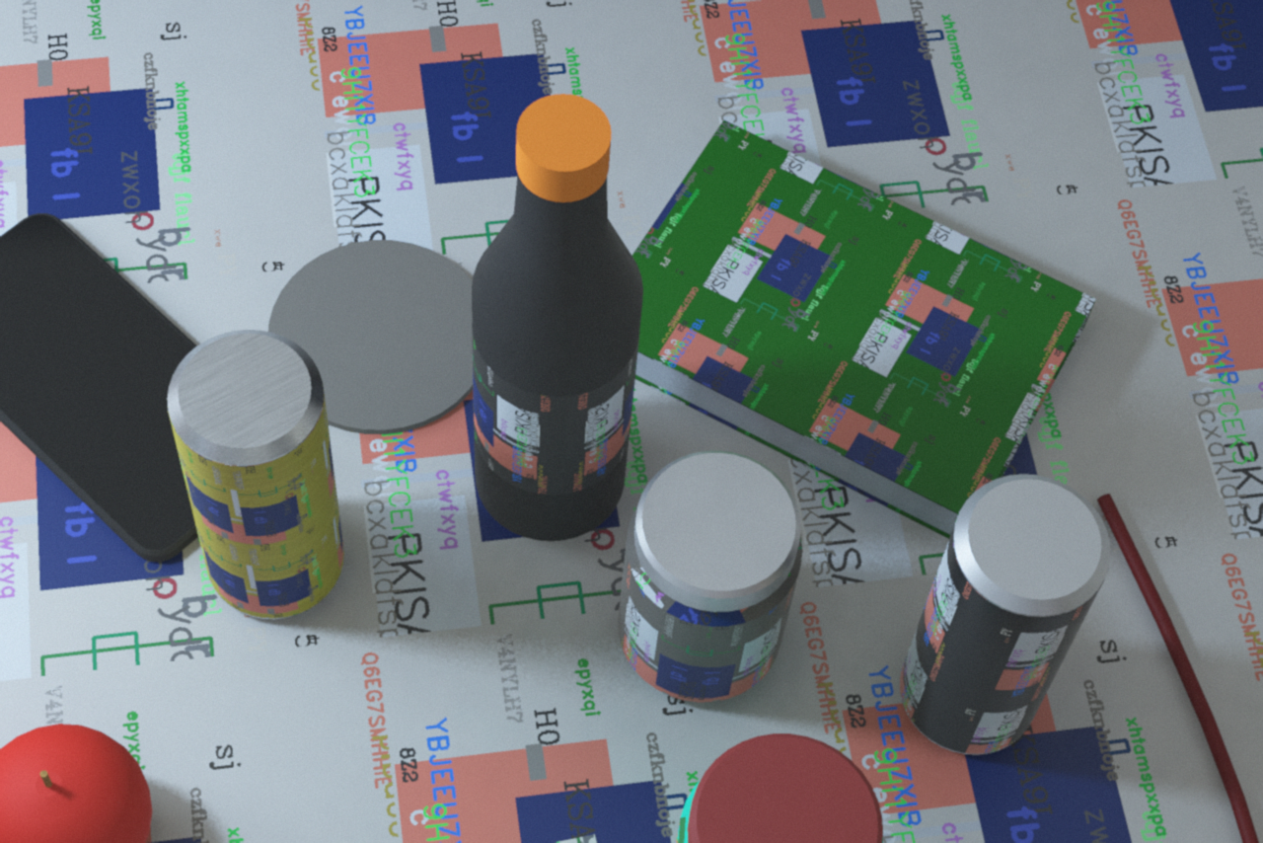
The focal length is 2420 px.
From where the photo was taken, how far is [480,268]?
837mm

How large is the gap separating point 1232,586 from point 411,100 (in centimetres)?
40.2

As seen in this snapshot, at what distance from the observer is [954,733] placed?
0.896m

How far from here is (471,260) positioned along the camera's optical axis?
1011 mm

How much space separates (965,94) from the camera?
1065 mm

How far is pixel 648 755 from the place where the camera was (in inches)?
35.73

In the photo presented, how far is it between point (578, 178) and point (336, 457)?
24.4 centimetres

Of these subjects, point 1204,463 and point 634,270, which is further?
point 1204,463

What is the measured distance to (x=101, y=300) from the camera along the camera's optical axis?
0.983 m

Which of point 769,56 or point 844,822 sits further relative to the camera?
point 769,56

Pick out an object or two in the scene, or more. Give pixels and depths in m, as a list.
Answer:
- can (259, 471): 0.818 m
- phone (93, 383): 0.964 m

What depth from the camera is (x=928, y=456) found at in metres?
0.950

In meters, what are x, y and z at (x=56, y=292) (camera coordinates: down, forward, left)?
(-0.052, 0.984, 0.234)

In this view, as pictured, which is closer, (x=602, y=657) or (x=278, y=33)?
(x=602, y=657)

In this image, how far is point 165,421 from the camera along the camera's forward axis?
95.7cm

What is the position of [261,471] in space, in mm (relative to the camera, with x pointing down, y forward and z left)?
(17, 819, 125)

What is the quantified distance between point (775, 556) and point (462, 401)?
0.613ft

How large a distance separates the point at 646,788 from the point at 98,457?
252mm
